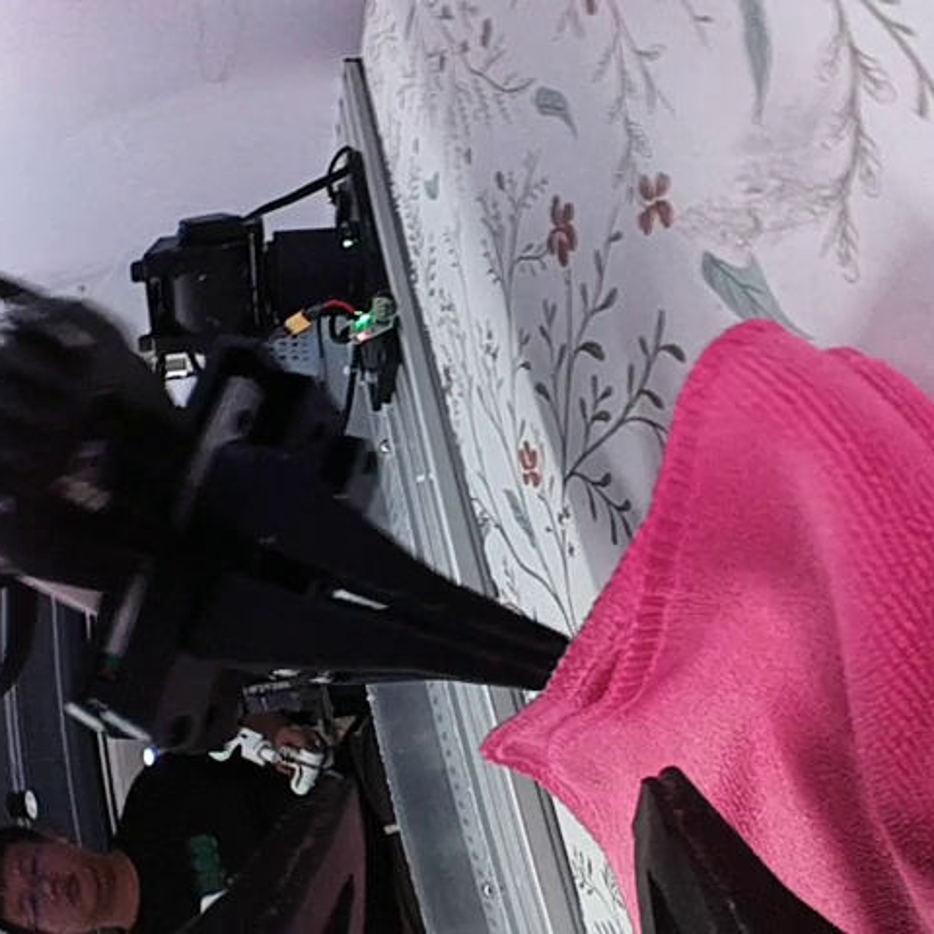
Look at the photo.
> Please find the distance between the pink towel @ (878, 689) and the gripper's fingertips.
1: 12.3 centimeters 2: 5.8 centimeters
2
